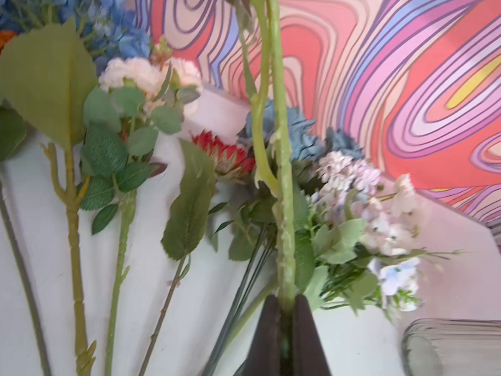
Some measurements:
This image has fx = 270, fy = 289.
Input: Quick check: is the big leaf near (46, 68) less than 4.2 centimeters wide?
Output: nope
Input: State which way the big leaf near (46, 68) must move sideways for it to be horizontally centred in the photo.
Output: right
